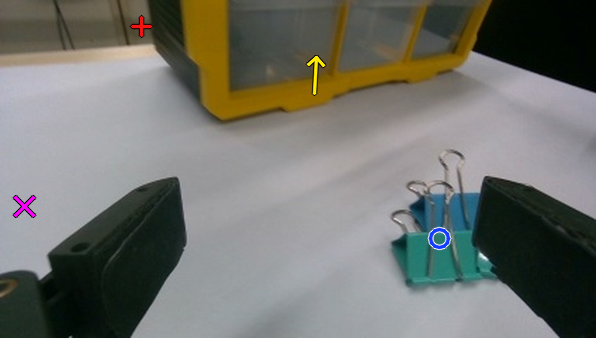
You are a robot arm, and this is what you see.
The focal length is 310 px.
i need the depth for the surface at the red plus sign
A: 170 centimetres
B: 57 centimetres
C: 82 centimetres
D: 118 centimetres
D: 118 centimetres
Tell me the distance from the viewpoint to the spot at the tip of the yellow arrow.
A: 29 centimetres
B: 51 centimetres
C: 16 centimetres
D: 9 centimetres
A: 29 centimetres
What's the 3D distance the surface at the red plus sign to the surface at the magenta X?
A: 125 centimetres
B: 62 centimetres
A: 125 centimetres
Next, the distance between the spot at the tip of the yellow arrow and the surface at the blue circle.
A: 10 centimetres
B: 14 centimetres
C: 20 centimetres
C: 20 centimetres
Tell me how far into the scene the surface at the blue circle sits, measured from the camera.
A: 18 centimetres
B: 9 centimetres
A: 18 centimetres
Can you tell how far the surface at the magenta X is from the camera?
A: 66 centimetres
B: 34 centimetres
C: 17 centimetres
C: 17 centimetres
